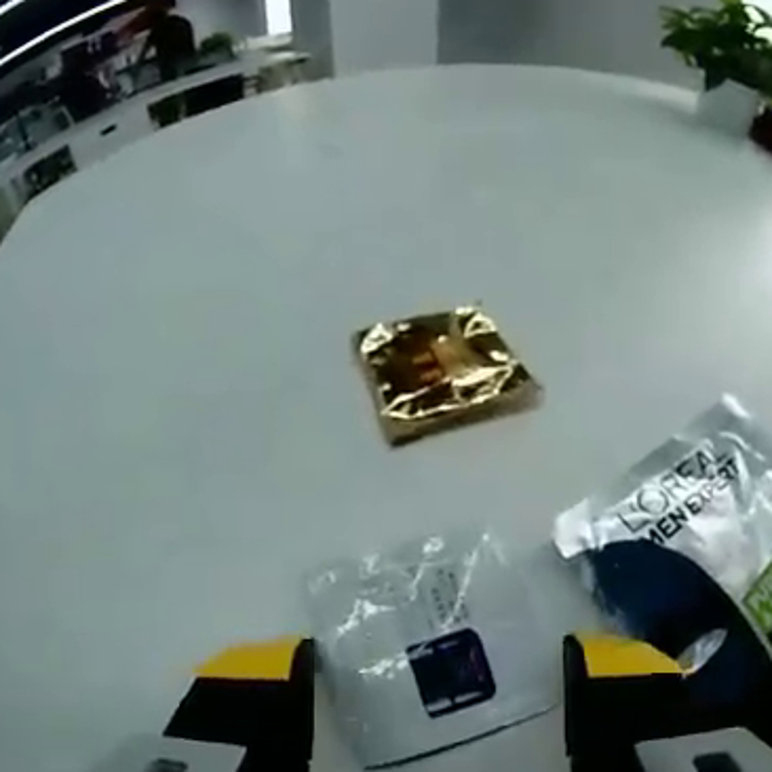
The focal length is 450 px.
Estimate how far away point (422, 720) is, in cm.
10.8
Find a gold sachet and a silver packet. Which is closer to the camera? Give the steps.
Gold sachet: pixel (439, 372), depth ≈ 17.8 cm
Silver packet: pixel (716, 494), depth ≈ 14.1 cm
Comparison: 14.1 < 17.8
Closer to the camera: silver packet
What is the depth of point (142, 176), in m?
0.388
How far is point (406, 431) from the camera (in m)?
0.162
